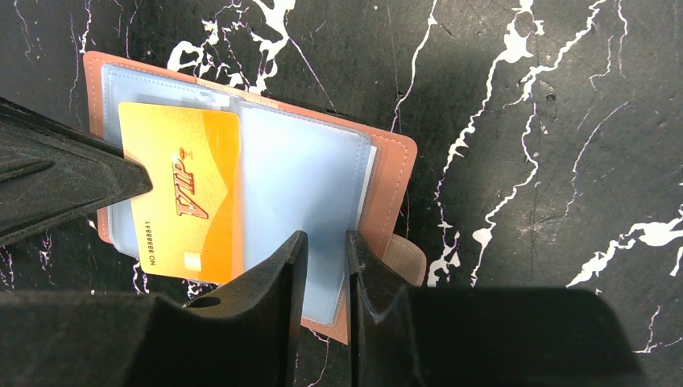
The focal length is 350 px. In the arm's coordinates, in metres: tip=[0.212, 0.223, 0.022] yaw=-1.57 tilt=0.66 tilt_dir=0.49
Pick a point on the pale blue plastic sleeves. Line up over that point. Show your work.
Pale blue plastic sleeves: at (302, 172)
Where the gripper would land: (326, 235)
Error right in the picture: about -0.010 m
Error up in the picture: about 0.027 m
Picture right, in the arm's axes = (cos(yaw), sin(yaw)) = (cos(-1.57), sin(-1.57)) = (0.001, -1.000)
Picture up, in the arm's axes = (-sin(yaw), cos(yaw)) = (1.000, 0.001)
Move = error right * picture right + error up * picture up = -0.010 * (0.001, -1.000) + 0.027 * (1.000, 0.001) = (0.027, 0.010) m
Target = tip + move = (0.212, 0.223) + (0.027, 0.010) = (0.239, 0.233) m
Length of the move = sqrt(0.027^2 + 0.010^2) = 0.029 m
Lined up before the move (within 0.02 m)? 0.029 >= 0.02, so no
